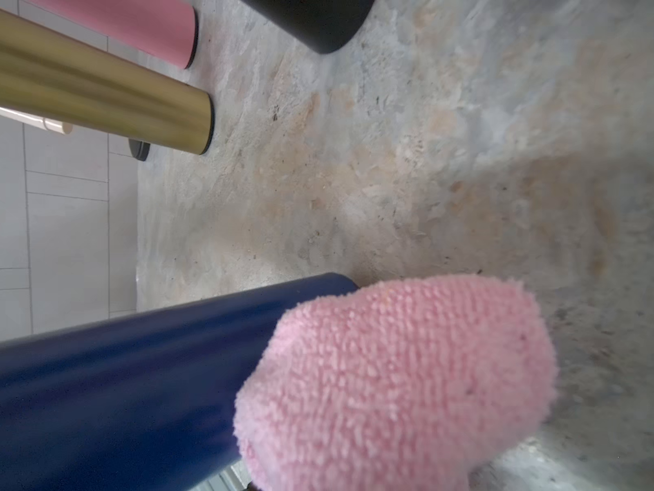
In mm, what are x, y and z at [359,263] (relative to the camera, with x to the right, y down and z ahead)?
(19, 11, 165)

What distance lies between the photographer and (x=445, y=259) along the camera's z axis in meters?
0.128

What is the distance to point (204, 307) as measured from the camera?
111 millimetres

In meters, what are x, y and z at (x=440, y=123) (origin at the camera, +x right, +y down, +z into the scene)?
(0.054, -0.053, 0.132)

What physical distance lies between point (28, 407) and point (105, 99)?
0.276 m

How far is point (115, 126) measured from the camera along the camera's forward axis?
0.276 meters

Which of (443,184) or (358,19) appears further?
(358,19)

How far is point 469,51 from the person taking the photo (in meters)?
0.123

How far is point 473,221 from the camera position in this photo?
119mm

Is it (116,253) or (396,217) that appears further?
(116,253)

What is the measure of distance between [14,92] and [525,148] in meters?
0.350

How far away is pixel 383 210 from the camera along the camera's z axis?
153mm

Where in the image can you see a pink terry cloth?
(399,383)

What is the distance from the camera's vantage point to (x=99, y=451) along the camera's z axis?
75mm

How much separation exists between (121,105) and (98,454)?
0.954 ft

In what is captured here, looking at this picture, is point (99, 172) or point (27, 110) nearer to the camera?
point (27, 110)

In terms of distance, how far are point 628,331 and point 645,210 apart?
1.41 inches

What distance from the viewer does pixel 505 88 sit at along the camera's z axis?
0.112m
